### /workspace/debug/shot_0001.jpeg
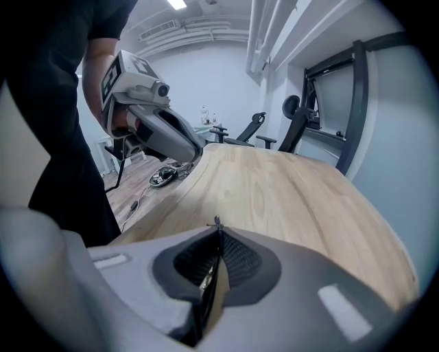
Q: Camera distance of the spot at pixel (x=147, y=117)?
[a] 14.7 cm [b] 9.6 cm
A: [b]
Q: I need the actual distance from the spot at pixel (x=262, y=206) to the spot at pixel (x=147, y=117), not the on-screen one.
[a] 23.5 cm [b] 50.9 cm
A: [a]
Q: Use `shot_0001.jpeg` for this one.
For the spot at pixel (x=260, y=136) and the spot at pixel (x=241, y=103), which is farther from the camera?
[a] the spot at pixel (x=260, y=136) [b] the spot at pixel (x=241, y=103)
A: [b]
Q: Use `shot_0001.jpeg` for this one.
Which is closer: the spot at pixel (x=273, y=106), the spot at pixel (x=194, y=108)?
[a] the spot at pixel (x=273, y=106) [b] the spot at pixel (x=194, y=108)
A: [a]
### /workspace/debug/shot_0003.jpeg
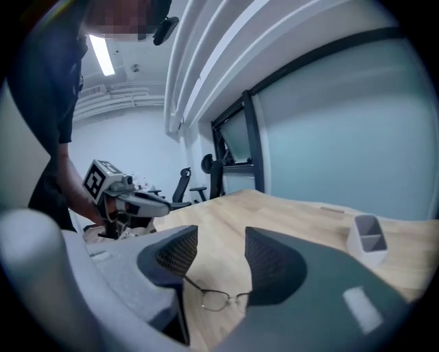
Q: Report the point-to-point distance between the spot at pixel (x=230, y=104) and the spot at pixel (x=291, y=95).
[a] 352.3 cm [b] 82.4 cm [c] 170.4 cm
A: [b]
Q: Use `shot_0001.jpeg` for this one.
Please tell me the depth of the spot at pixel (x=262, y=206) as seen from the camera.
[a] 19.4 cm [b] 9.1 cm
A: [a]
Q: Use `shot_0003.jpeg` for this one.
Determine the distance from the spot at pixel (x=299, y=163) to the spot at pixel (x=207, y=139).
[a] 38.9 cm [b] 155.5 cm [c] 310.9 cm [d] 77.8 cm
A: [b]
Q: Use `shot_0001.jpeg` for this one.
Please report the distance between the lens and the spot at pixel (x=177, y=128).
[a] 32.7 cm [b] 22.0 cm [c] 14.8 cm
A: [c]
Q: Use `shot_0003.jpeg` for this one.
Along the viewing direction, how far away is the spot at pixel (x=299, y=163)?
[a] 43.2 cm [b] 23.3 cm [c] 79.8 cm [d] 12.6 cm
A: [c]
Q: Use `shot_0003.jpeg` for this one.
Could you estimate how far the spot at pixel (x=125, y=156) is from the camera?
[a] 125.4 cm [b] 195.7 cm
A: [b]
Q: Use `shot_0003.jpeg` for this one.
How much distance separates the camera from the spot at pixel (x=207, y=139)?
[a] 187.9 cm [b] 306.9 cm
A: [a]
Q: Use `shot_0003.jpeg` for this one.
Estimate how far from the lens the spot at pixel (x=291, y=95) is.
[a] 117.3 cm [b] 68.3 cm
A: [b]
